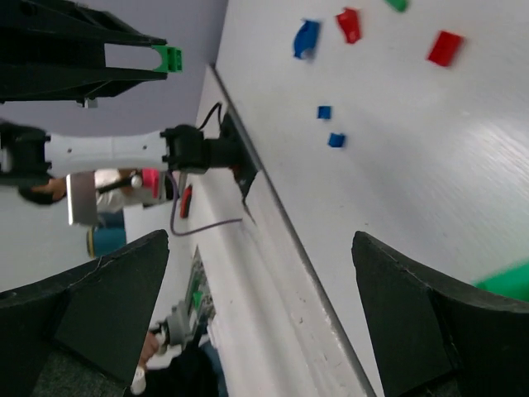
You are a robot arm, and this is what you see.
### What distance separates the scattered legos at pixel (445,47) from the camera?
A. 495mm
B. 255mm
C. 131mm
B

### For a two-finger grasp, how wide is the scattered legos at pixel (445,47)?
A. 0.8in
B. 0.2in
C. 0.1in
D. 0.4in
A

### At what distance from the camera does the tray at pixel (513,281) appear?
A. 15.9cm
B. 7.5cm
A

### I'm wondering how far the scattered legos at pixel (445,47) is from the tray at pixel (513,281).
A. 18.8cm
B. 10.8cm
A

